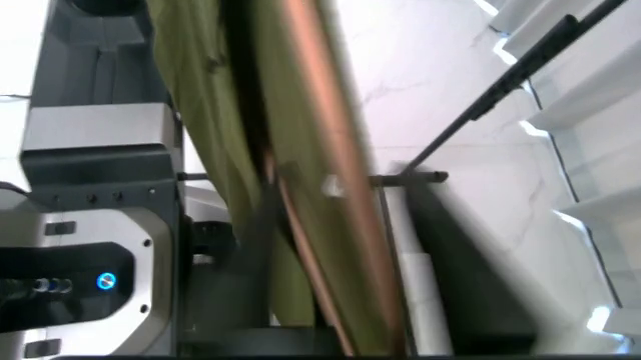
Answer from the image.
[request] distance from camera to pixel 376,89? In m, please.
[reply] roughly 1.33 m
[request] How far do you reckon pixel 565,224 is from pixel 612,125? In m, please.
[reply] roughly 0.40 m
[request] Tell me the distance between pixel 602,156 and pixel 376,89. In m, please.
[reply] roughly 0.89 m
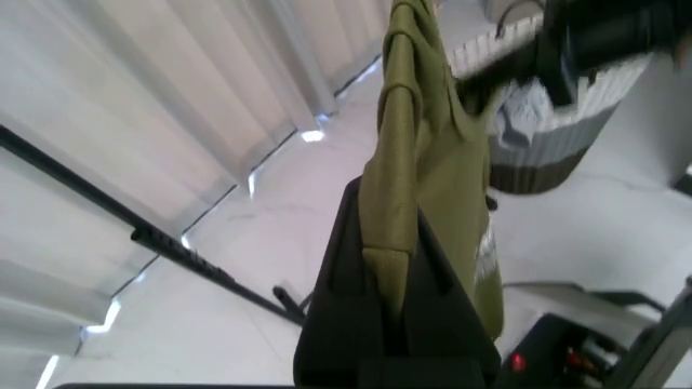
[request] distance from camera to pixel 310,137? In m, please.
[reply] roughly 1.66 m
[request] How far do you reckon pixel 361,132 is from pixel 224,182? In m, please.
[reply] roughly 0.66 m
[request] Tell me the distance between pixel 310,137 and pixel 546,218. In m, please.
[reply] roughly 1.02 m
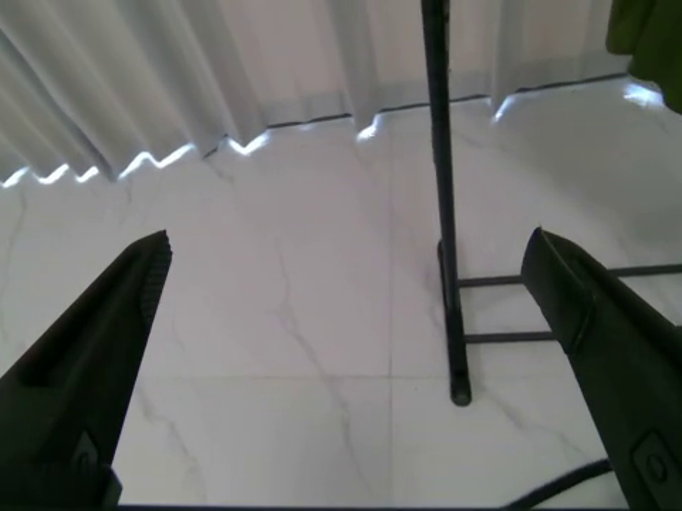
[request] distance from camera to pixel 3,63? In m, please.
[reply] roughly 1.34 m
[request] How far do you reckon pixel 567,100 is from pixel 625,173? In m, please.
[reply] roughly 0.32 m
[request] Tell me the distance between pixel 371,422 and pixel 432,477. In m, please.
[reply] roughly 0.15 m
